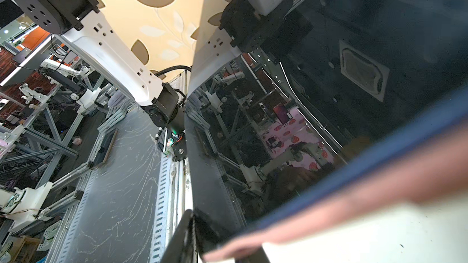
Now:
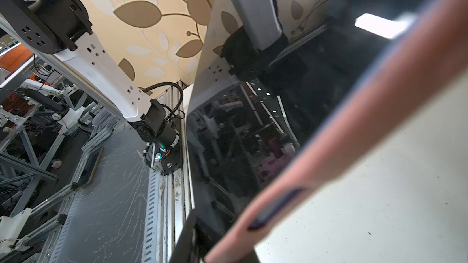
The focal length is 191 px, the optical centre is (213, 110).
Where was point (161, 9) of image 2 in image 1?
out of view
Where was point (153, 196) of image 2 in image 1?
[164, 181]
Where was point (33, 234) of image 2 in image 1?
[54, 206]
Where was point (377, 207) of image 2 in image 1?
[412, 217]
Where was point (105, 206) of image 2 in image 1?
[118, 187]
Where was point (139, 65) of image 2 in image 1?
[152, 47]
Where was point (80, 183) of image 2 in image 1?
[96, 163]
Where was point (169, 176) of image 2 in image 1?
[180, 162]
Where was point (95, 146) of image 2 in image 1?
[110, 127]
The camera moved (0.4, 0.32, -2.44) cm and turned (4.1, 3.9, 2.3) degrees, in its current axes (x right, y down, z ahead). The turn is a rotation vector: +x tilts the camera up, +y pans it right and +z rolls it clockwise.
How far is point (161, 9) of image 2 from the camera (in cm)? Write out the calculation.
Match in image 1: out of view, so can't triangulate
Depth ≈ 64.5 cm
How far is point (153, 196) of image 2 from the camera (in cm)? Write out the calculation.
Match in image 1: (164, 181)
Lens distortion: small, but non-square pixels can throw off triangulation
Depth ≈ 48.4 cm
